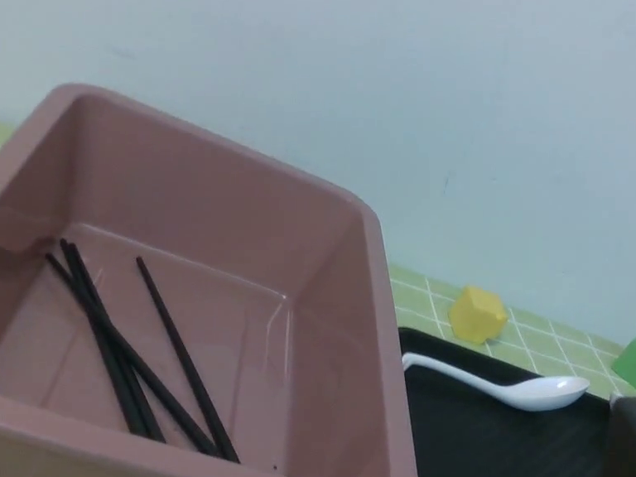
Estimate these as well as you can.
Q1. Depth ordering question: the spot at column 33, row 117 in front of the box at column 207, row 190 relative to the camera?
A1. Yes

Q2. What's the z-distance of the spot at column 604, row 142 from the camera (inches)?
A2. Approximately 24.8 inches

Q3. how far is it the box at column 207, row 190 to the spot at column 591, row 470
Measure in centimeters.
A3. Approximately 34.8 centimeters

